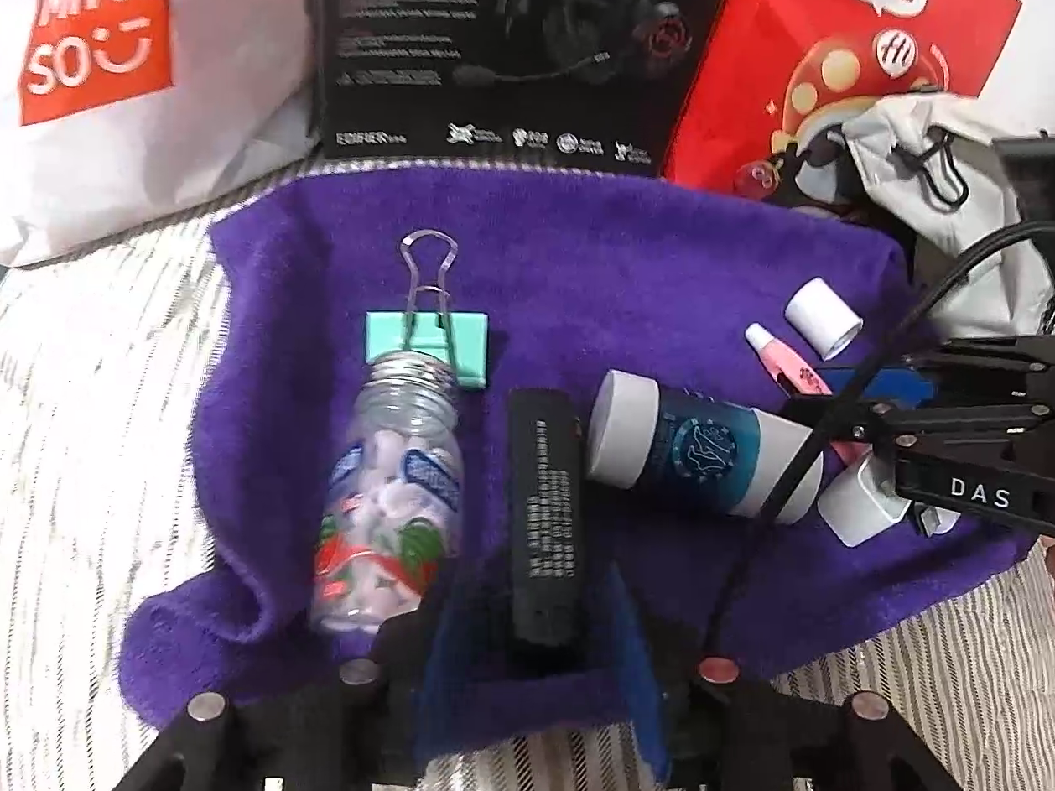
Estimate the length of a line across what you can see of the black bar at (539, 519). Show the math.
True span ~ 1.9 cm
Opposite edges: (509, 519), (581, 519)
Span in pixels = 581 - 509 = 72 px
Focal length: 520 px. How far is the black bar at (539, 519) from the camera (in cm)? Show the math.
Depth = focal length * true span / span in pixels = 520 * 1.9 / 72 = 13.7 cm
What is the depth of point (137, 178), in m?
0.165
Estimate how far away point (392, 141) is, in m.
0.246
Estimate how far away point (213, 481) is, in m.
0.111
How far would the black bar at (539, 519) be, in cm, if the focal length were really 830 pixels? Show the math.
Depth = focal length * true span / span in pixels = 830 * 1.9 / 72 = 21.9 cm
